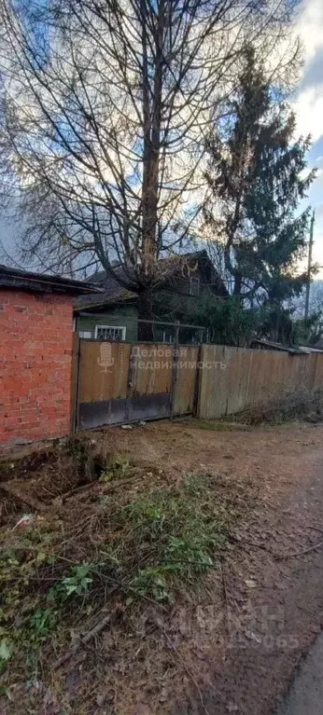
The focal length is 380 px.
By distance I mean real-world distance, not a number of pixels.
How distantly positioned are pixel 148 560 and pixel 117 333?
12.3 meters

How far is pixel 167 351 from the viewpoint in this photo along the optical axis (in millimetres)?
7406

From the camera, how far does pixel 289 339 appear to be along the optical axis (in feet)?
53.5

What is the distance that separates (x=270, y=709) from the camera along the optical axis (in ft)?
5.39

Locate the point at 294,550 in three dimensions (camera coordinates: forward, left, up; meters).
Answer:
(2.94, -1.02, -1.48)

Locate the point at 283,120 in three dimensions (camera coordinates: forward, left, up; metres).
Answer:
(15.41, -4.90, 9.54)

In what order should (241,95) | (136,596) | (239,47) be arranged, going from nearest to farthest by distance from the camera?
(136,596) → (239,47) → (241,95)

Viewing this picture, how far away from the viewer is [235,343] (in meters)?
12.9

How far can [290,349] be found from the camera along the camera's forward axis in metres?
12.3

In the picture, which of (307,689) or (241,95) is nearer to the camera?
(307,689)

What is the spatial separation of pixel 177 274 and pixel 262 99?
6131 millimetres

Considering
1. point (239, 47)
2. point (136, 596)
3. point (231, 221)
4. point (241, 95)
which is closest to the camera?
point (136, 596)

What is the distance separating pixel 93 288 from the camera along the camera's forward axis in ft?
17.4

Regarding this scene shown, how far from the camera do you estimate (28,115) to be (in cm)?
778

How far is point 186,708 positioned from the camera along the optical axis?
1640 millimetres

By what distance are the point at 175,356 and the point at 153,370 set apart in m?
0.69

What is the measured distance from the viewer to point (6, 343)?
4570 millimetres

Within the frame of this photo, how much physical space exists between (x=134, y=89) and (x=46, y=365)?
6.92 metres

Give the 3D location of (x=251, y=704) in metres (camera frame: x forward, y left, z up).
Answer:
(1.66, -0.39, -1.51)

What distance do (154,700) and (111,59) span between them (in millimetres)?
10172

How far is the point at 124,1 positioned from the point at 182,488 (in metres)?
9.85

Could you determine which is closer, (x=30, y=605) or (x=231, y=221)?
(x=30, y=605)

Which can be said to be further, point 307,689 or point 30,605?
point 30,605
